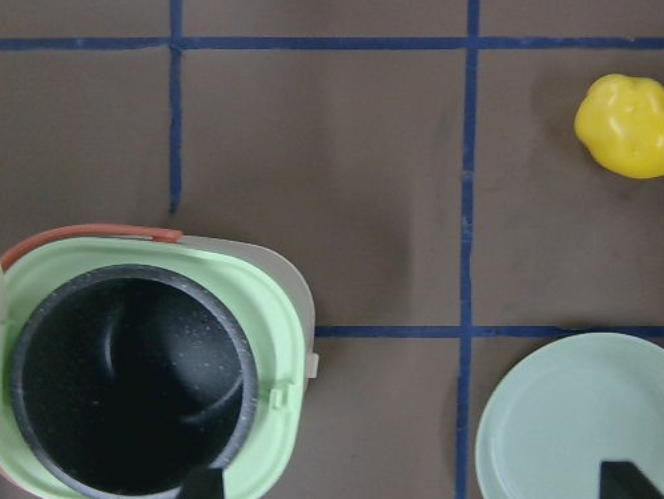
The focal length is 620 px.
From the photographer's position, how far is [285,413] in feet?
1.167

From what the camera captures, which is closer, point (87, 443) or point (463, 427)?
point (87, 443)

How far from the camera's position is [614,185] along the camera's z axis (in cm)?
50.0

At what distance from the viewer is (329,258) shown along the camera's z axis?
519mm

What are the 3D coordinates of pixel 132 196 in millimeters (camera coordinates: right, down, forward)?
(-166, -44, 524)

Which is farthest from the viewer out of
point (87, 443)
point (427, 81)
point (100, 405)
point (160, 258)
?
point (427, 81)

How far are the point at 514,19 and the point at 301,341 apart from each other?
0.323 metres

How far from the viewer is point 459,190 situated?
0.508 m

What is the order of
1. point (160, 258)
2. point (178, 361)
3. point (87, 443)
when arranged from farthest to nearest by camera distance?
point (178, 361) → point (87, 443) → point (160, 258)

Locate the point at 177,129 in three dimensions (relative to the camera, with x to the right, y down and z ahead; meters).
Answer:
(-0.127, -0.099, 0.517)

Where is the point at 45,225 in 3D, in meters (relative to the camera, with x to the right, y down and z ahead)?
(-0.239, -0.020, 0.528)

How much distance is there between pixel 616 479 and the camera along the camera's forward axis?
13.3 centimetres

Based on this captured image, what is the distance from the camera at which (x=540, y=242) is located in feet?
1.665

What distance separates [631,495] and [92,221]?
1.594ft

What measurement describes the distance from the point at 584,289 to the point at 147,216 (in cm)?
37.3

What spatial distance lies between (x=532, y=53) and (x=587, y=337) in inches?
9.32

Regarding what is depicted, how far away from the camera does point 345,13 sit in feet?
1.649

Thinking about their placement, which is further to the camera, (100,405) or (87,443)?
(100,405)

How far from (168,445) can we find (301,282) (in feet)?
0.466

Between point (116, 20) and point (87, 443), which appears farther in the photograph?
point (116, 20)

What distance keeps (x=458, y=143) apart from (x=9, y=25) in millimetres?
381

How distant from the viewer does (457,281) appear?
1.687 feet

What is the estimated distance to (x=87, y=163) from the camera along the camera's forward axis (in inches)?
20.62
